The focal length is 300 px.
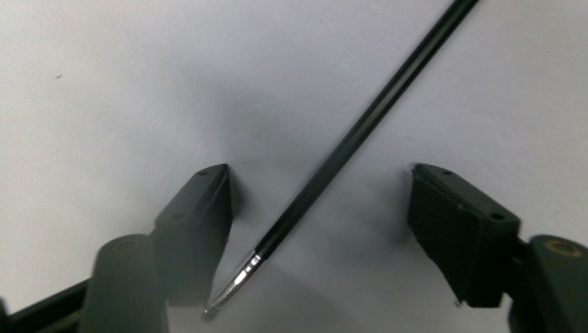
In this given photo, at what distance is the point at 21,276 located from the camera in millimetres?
114

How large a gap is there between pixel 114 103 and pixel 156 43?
0.03 meters

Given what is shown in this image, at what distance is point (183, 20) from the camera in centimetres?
9.5

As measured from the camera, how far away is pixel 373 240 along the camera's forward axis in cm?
10.8

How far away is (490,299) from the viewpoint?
0.07 m

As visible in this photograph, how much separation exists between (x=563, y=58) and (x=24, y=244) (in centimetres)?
19.7

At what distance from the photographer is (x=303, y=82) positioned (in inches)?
3.85

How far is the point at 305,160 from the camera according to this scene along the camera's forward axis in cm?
10.3

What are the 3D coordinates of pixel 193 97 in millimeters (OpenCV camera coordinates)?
(-33, -22, 99)

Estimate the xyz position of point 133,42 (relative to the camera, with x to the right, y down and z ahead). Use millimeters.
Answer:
(-51, -40, 96)

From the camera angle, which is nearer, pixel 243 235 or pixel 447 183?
pixel 447 183

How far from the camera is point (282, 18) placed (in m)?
0.09

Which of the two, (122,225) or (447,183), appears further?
(122,225)

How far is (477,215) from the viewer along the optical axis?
64 millimetres

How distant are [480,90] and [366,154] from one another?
0.04m

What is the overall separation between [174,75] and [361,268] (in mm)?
93

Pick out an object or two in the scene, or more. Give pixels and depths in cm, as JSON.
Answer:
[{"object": "black pen", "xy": [361, 131], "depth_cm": 10.0}]
